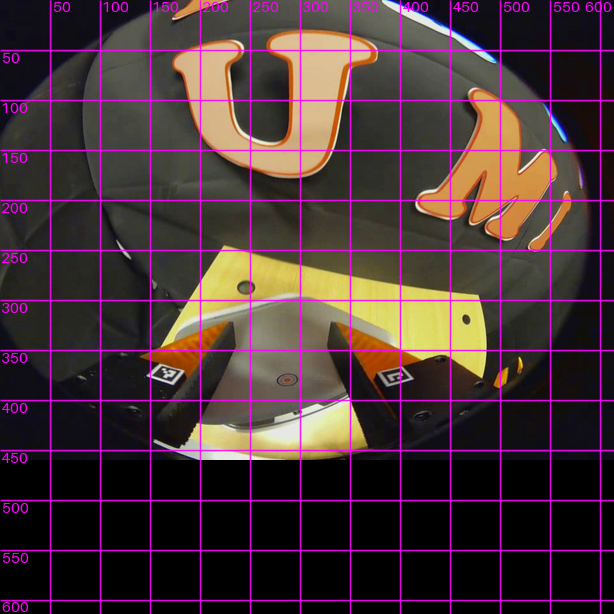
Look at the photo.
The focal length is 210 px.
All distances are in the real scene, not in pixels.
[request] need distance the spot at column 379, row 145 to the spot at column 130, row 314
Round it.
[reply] Approx. 102 cm
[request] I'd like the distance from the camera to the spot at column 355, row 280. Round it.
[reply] Approx. 69 cm
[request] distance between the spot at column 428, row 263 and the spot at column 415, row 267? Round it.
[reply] Approx. 5 cm
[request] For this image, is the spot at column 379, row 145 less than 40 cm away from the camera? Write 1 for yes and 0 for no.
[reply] 1
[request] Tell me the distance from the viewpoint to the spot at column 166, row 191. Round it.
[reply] Approx. 43 cm
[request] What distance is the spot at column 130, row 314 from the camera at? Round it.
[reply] Approx. 53 cm
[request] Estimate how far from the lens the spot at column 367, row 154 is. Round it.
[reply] Approx. 32 cm
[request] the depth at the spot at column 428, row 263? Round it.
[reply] Approx. 54 cm
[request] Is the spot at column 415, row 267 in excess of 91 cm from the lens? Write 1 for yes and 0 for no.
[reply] 0
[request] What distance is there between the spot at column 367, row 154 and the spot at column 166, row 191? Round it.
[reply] Approx. 47 cm
